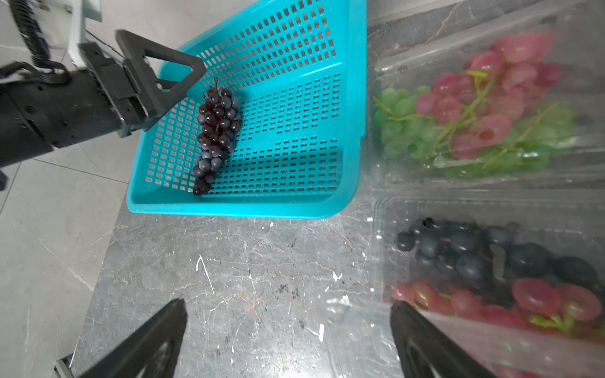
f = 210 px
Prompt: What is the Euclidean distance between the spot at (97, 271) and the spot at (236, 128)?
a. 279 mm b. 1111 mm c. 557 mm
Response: c. 557 mm

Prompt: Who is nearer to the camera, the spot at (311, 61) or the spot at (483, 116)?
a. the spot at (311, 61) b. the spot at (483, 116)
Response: b. the spot at (483, 116)

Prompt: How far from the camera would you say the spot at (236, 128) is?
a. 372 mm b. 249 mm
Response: a. 372 mm

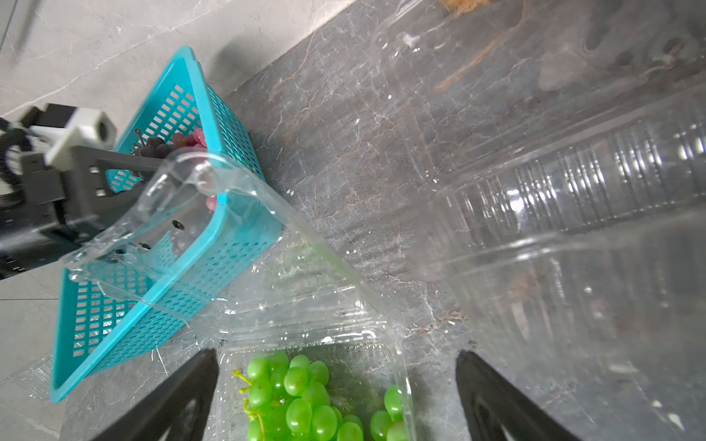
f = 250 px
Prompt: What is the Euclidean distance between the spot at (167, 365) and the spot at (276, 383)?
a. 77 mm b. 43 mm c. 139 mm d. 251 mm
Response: d. 251 mm

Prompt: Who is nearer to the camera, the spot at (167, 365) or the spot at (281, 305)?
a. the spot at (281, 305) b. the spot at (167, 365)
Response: a. the spot at (281, 305)

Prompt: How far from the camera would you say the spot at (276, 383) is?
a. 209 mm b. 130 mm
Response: a. 209 mm

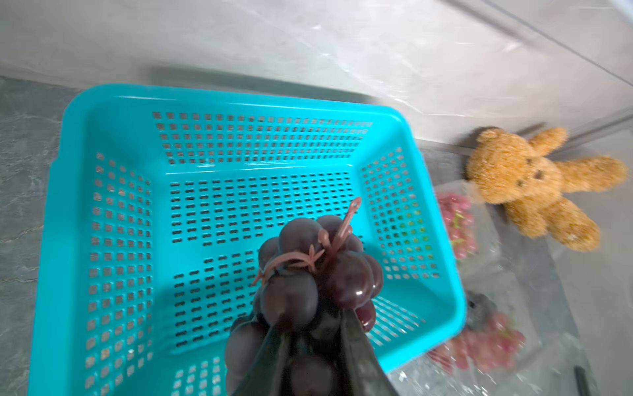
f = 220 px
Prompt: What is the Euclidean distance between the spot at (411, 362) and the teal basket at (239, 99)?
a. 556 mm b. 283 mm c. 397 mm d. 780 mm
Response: c. 397 mm

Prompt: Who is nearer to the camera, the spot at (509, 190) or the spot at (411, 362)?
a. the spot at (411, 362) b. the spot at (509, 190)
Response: a. the spot at (411, 362)

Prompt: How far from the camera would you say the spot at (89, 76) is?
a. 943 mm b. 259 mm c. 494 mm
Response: b. 259 mm

